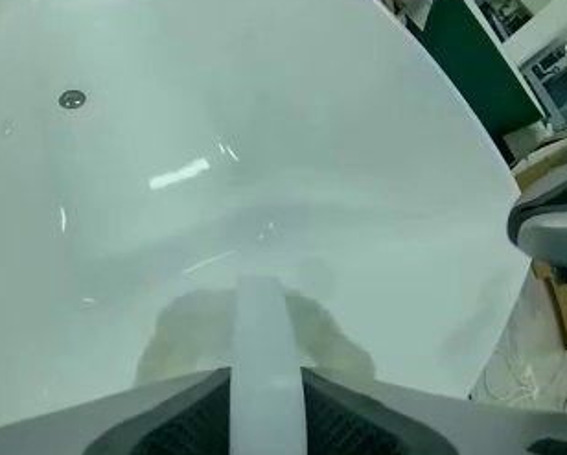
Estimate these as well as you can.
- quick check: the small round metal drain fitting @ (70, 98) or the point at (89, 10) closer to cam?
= small round metal drain fitting @ (70, 98)
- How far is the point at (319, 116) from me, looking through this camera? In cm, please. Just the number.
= 51.0
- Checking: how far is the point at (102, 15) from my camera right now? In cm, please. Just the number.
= 63.7
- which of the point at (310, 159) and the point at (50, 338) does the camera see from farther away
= point at (310, 159)
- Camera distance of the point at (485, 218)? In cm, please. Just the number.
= 37.1
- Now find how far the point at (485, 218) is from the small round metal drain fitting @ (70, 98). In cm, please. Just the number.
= 85.6
